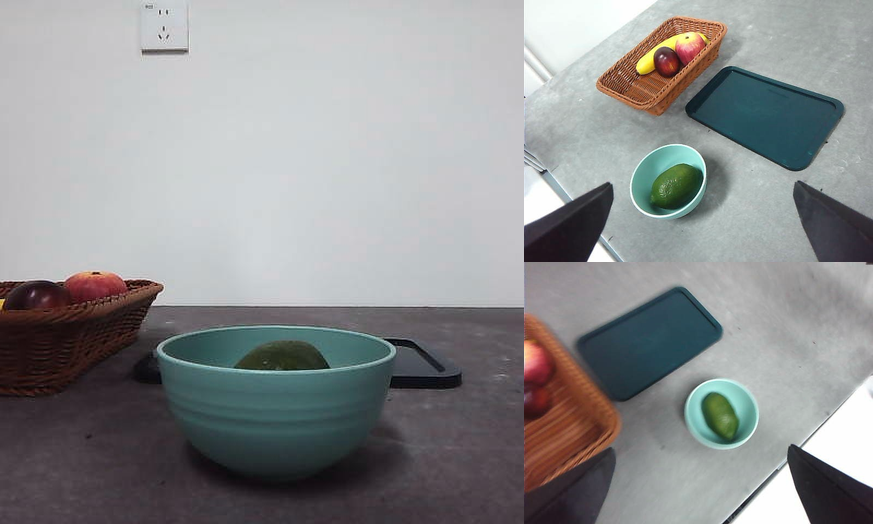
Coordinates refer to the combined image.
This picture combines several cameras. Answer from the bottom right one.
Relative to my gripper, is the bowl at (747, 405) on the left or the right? Right, judging by the image.
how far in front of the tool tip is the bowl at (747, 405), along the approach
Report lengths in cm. It's 29.0cm.
